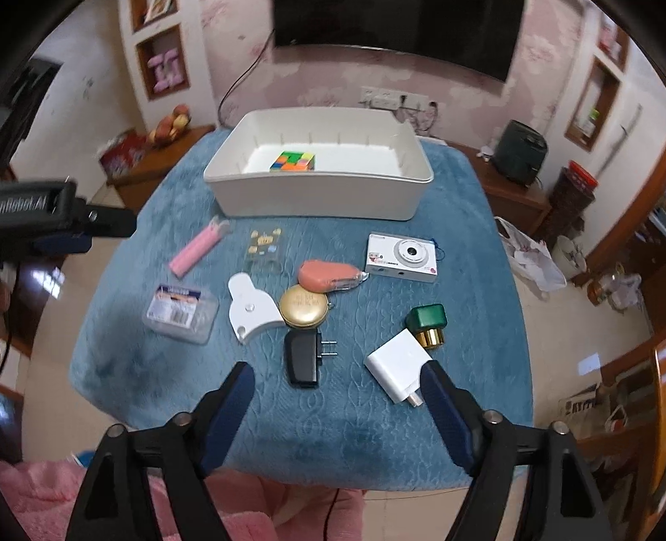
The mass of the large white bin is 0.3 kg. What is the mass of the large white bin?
The large white bin has a mass of 0.3 kg.
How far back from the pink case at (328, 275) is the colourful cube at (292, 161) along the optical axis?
3.2 inches
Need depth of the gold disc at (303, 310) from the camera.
10.7 inches
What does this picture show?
It shows a room seen from above a table covered in blue cloth, with a large white bin and various small items on it, and black gripper parts at the edges of the view.
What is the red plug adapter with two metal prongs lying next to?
The plug adapter with two metal prongs is black, not red, and it lies just below a round gold case.
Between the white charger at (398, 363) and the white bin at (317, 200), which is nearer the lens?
the white charger
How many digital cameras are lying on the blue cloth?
There is one digital camera on the blue cloth.
